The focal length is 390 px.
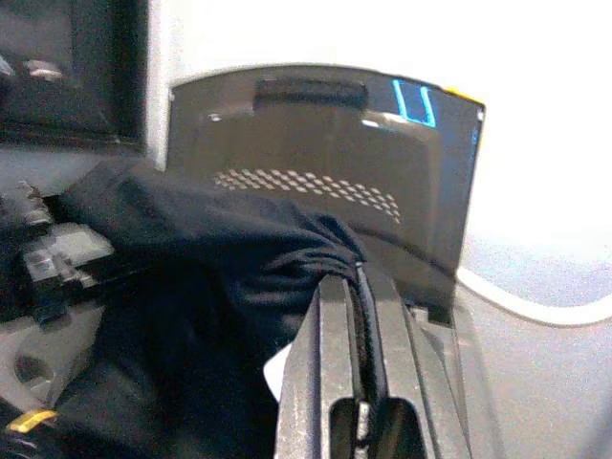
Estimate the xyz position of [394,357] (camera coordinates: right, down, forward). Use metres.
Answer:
(0.017, 0.025, 0.073)

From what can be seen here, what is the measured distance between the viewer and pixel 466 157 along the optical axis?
456 mm

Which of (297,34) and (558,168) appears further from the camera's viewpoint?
(297,34)

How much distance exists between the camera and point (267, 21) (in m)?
0.698

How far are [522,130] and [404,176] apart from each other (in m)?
0.236

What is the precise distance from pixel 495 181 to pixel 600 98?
0.174m

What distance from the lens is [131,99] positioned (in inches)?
30.56

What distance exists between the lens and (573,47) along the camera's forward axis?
21.70 inches

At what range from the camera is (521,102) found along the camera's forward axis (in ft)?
1.882

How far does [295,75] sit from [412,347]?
19.33 inches

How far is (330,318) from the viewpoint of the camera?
8.2 centimetres

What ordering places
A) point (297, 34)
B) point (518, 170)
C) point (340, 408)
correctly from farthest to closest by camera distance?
1. point (297, 34)
2. point (518, 170)
3. point (340, 408)

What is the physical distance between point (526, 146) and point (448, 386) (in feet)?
1.983

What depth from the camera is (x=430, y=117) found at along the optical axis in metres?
0.463

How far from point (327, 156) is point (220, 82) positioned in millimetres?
192

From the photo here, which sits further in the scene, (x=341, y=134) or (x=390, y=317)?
(x=341, y=134)

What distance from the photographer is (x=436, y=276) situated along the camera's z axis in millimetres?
471

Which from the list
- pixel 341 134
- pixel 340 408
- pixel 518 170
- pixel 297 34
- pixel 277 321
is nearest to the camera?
pixel 340 408

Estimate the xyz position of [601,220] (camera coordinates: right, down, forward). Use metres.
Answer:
(0.425, -0.006, 0.553)

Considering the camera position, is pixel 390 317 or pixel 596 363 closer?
pixel 390 317

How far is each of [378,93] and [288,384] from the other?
45.9 centimetres

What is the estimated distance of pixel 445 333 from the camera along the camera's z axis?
0.423 meters

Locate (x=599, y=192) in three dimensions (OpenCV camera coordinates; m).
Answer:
(0.421, -0.046, 0.551)
